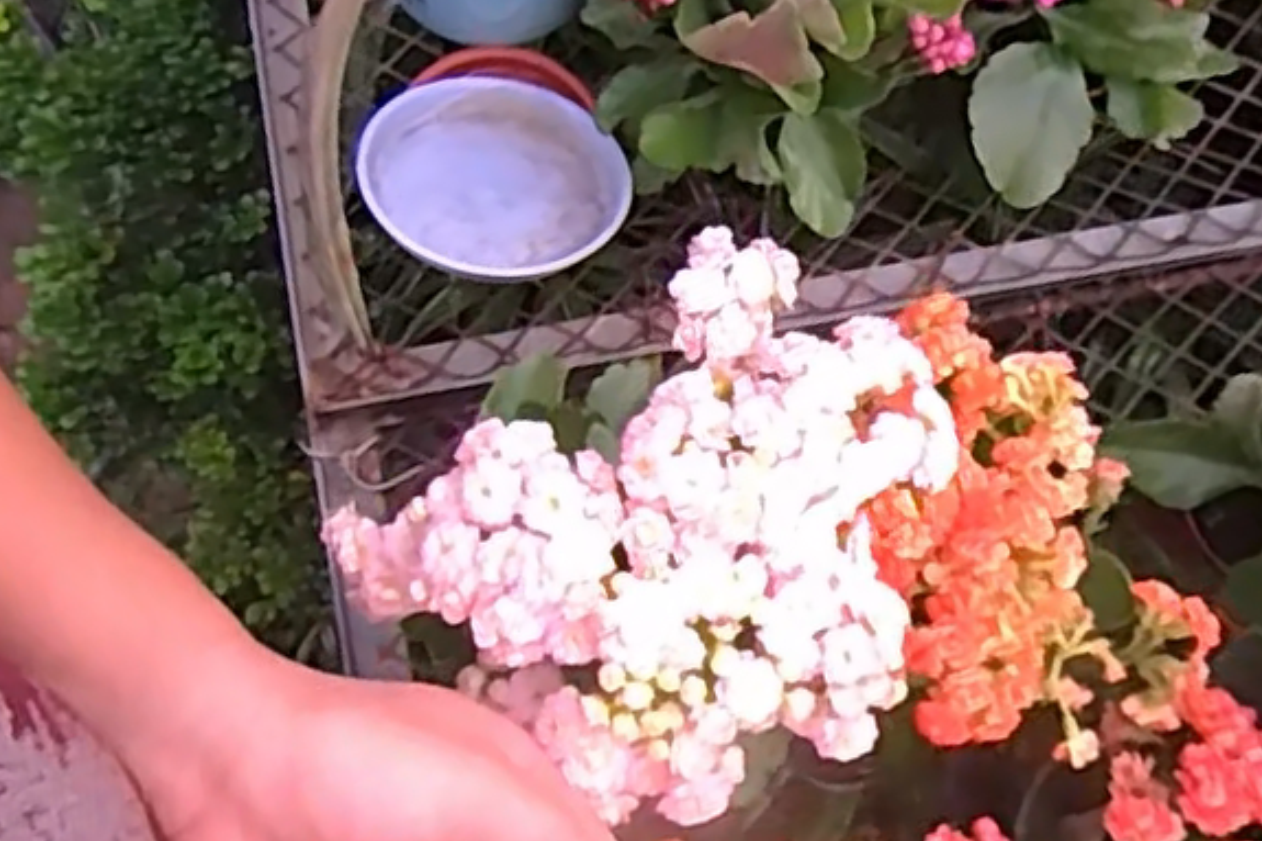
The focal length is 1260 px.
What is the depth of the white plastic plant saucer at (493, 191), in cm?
67.8
